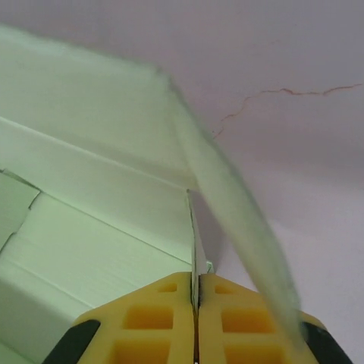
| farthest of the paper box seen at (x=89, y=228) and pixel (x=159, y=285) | paper box seen at (x=89, y=228) |
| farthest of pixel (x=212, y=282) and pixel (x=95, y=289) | pixel (x=95, y=289) |
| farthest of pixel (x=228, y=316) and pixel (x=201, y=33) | pixel (x=201, y=33) |
